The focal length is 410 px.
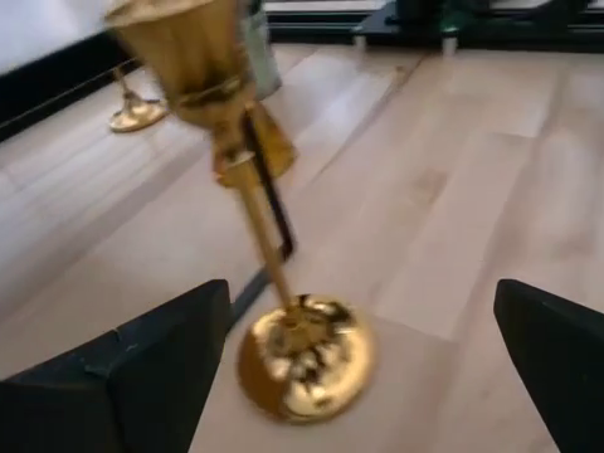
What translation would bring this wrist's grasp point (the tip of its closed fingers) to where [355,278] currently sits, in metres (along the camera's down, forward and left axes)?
(0.010, 0.127, -0.014)

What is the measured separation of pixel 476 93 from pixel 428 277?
0.219 metres

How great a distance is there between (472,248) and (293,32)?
426 millimetres

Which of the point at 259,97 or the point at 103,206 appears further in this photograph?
the point at 259,97

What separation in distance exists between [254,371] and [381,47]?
416 millimetres

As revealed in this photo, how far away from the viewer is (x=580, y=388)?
0.072 metres

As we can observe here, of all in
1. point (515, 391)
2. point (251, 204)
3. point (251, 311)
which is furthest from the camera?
point (251, 311)

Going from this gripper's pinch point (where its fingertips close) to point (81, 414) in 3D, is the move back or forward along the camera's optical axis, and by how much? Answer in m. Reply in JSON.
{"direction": "back", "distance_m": 0.054}

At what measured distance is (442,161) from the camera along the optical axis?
11.76 inches

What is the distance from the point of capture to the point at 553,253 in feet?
0.730

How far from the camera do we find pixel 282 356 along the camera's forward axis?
0.195 m

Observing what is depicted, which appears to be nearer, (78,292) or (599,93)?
(78,292)

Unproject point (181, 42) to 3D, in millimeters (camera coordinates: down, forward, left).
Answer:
(-39, 87, 25)

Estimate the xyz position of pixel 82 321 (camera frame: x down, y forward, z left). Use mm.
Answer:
(57, 252, 132)

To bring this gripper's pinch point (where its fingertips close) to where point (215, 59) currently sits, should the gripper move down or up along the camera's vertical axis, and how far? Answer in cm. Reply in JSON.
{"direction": "up", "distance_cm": 5.7}

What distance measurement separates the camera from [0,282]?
0.969ft

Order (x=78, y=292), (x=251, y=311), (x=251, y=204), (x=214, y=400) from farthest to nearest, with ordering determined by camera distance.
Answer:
1. (x=78, y=292)
2. (x=251, y=311)
3. (x=214, y=400)
4. (x=251, y=204)

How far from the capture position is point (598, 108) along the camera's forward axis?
31.2 cm

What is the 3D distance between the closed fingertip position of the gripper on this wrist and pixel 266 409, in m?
0.104

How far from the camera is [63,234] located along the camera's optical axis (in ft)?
1.071

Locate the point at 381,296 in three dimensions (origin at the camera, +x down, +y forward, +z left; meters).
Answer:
(0.039, 0.222, -0.044)

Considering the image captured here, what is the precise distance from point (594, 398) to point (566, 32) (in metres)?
0.432

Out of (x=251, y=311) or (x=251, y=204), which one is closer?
(x=251, y=204)

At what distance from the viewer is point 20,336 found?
9.88 inches

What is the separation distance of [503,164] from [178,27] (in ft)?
0.859

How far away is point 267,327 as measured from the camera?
8.15 inches

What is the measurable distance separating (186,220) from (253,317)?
0.109 meters
